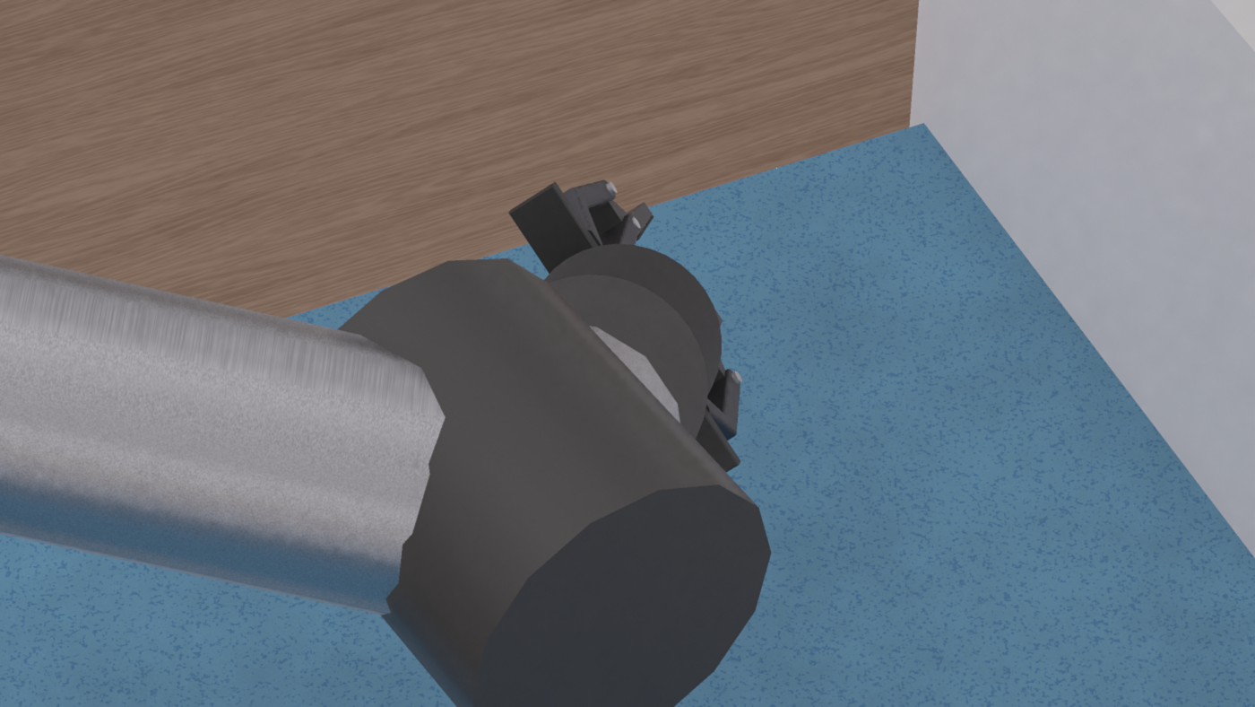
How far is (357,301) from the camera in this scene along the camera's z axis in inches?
69.70

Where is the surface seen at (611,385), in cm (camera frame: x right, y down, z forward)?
(-0.5, 0.9, 125.5)

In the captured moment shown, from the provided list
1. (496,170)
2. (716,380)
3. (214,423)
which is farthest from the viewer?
(496,170)

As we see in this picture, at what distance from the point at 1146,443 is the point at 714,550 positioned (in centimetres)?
50.2

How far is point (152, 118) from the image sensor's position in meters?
3.03

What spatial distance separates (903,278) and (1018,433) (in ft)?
0.32

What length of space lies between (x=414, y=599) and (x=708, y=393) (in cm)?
30.2

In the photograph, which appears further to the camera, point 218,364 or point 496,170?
point 496,170

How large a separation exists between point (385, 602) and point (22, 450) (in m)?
0.12

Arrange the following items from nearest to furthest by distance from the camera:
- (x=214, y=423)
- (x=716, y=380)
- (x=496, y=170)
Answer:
(x=214, y=423) < (x=716, y=380) < (x=496, y=170)

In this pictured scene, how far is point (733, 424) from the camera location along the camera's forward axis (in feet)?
4.91

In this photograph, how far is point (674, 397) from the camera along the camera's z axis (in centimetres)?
135.0

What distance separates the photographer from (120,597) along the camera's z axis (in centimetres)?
165.3

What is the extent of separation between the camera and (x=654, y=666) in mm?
1268

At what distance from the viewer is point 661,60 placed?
3083 millimetres

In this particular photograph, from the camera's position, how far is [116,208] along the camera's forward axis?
116.81 inches

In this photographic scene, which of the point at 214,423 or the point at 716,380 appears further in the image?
the point at 716,380

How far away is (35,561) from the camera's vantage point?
166.6cm

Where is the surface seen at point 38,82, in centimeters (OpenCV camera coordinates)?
(-41.7, -19.1, 305.9)

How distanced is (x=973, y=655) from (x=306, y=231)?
1376 mm

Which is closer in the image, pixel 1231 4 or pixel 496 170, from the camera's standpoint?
pixel 1231 4

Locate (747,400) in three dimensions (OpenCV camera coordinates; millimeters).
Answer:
(48, 19, 1732)

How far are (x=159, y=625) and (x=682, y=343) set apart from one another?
33.8cm
